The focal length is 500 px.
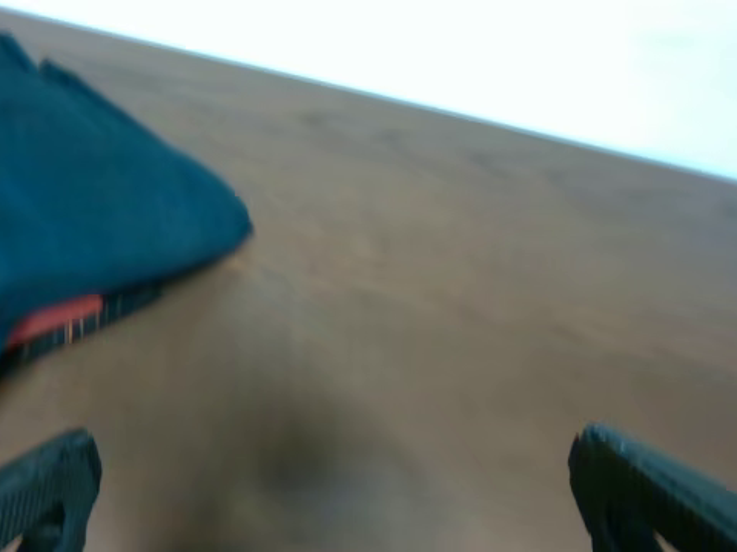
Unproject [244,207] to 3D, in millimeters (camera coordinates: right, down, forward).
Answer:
(-98, -54, 389)

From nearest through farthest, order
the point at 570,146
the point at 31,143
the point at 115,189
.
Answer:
the point at 31,143 → the point at 115,189 → the point at 570,146

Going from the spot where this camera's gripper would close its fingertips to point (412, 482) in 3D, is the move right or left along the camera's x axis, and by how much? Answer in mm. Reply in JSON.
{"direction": "right", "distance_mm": 33}

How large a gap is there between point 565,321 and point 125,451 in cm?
34.6

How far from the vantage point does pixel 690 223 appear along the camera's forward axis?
592 mm

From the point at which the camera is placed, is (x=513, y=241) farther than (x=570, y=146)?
No

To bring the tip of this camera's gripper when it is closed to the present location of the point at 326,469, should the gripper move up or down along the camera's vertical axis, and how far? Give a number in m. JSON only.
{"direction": "down", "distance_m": 0.080}

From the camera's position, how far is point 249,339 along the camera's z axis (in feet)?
1.108

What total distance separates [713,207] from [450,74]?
0.360 meters

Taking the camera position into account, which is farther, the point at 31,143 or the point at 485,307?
the point at 485,307

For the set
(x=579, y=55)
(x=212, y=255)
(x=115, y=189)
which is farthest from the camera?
(x=579, y=55)

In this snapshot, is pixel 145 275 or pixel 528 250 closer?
pixel 145 275

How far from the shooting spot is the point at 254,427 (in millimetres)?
296

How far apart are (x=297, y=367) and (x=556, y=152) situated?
18.28 inches

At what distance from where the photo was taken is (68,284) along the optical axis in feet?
0.852

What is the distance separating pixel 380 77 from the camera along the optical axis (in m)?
0.615

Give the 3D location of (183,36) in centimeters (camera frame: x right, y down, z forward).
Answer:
(-22.5, -29.3, 59.1)

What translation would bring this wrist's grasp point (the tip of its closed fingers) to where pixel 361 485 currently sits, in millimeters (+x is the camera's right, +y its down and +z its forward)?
(3, 88, 194)

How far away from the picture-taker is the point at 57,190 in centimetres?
26.7

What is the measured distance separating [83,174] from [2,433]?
15.3cm

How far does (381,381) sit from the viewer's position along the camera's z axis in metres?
0.342

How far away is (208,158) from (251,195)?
0.213 feet

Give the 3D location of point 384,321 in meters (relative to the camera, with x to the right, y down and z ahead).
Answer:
(0.012, 0.034, 0.380)

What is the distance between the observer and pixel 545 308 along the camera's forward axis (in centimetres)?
43.4

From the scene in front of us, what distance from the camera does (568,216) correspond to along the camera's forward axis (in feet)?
1.776

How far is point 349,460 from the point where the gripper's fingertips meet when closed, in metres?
0.217

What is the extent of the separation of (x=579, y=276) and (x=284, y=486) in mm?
335
